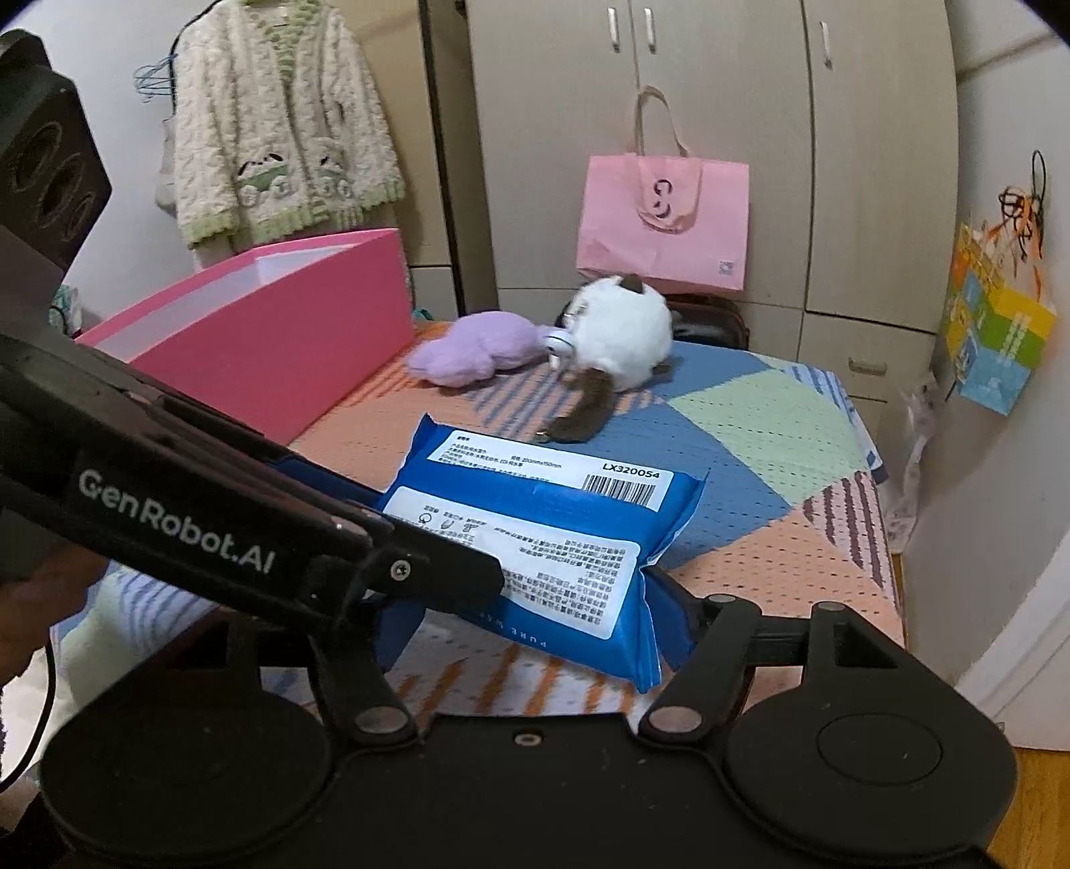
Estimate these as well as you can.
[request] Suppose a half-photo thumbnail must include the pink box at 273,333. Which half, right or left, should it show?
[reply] Left.
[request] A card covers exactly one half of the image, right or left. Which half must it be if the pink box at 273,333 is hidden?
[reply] Left.
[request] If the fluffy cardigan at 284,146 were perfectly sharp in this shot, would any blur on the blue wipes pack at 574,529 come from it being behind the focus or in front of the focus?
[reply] In front of the focus.
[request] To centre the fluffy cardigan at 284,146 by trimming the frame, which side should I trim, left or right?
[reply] Right.
